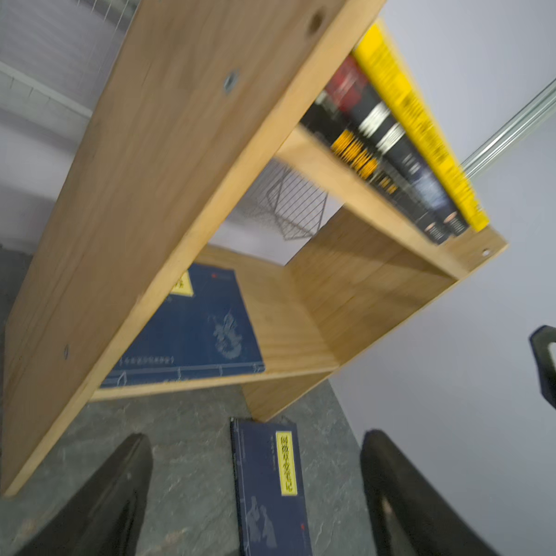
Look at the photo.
**If a caption for this image read 'the navy book @ (x=199, y=331) is on the left, the dark books @ (x=387, y=154) is on the right', would the caption contain an error?**
no

**If the camera focused exactly on the dark books @ (x=387, y=154), would the navy book @ (x=199, y=331) be blurred because it lies in front of the focus or behind the focus?**
behind the focus

**Suppose someone rolled the navy book @ (x=199, y=331) directly at the dark books @ (x=387, y=154). Would it head toward the left or right of the photo?**
right

